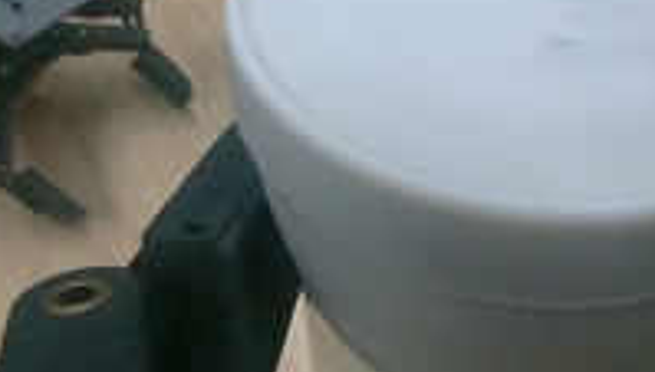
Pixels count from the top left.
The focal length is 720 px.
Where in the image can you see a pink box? I don't see the pink box anywhere in the frame.
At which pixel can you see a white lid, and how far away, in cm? column 551, row 44, 5.9 cm
